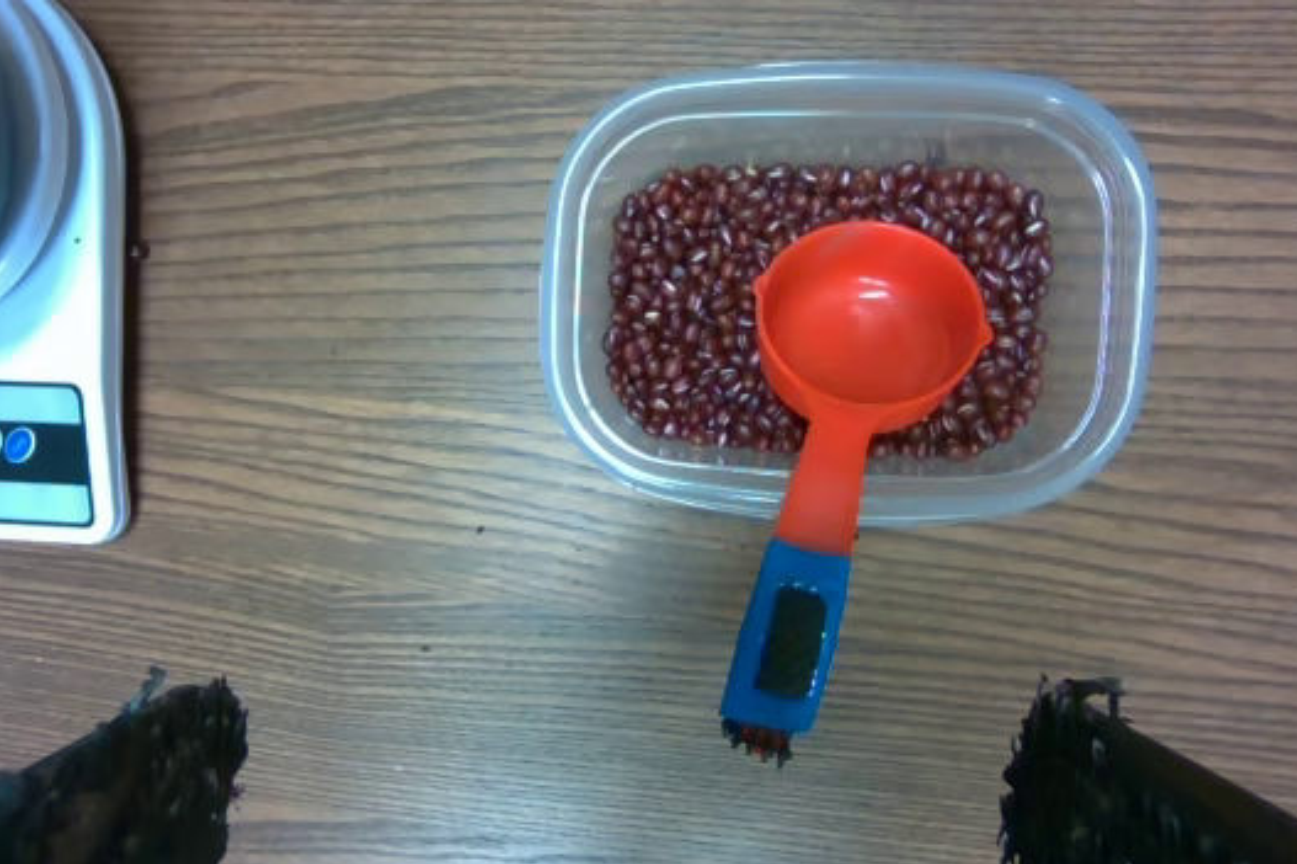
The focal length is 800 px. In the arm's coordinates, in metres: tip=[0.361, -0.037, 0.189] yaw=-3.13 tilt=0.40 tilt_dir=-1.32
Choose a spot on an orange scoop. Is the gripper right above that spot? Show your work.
Orange scoop: at (874, 333)
Where the gripper would land: (691, 513)
Offset right in the picture ≈ 0.059 m
Offset up in the picture ≈ 0.062 m
Picture right, in the arm's axes = (cos(yaw), sin(yaw)) = (cos(-3.13), sin(-3.13)) = (-1.000, -0.012)
Picture up, in the arm's axes = (-sin(yaw), cos(yaw)) = (0.012, -1.000)
Move = offset right * picture right + offset up * picture up = 0.059 * (-1.000, -0.012) + 0.062 * (0.012, -1.000) = (-0.058, -0.063) m
New position = tip + move = (0.361, -0.037) + (-0.058, -0.063) = (0.303, -0.100) m
Length of the move = sqrt((-0.058)^2 + (-0.063)^2) = 0.086 m
Lined up (within 0.02 m)? 0.086 >= 0.02, so no
